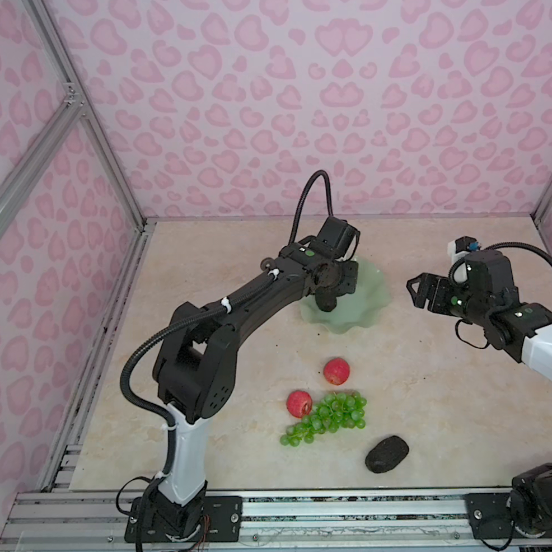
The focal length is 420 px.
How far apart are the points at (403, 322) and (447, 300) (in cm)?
28.0
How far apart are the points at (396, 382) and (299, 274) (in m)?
0.423
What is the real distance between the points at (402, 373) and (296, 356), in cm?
24.2
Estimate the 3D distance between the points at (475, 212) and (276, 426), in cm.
84.0
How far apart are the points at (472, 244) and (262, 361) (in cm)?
52.6
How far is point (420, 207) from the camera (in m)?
1.250
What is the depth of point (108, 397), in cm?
90.4
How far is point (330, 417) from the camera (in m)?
0.834
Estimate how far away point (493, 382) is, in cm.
91.6
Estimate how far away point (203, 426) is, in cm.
58.5
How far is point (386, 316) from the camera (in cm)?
101.6
